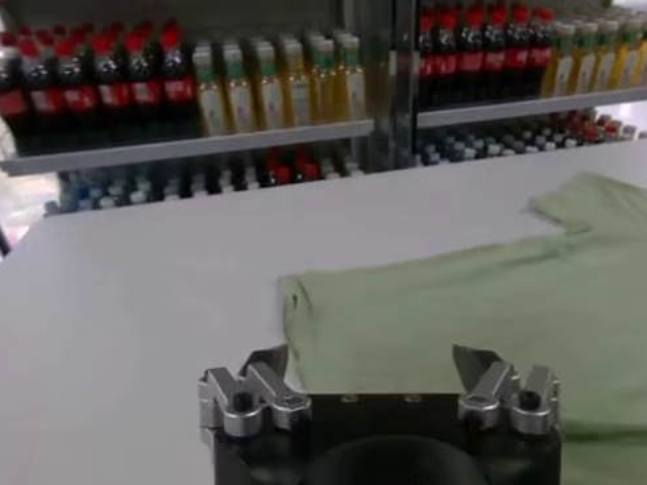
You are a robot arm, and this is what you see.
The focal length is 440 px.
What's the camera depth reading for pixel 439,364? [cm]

32.6 centimeters

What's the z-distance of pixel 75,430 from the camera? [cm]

30.0 centimeters

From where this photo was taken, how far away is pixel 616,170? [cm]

61.4 centimeters

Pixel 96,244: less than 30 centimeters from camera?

Nope

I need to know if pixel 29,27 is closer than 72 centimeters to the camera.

Nope

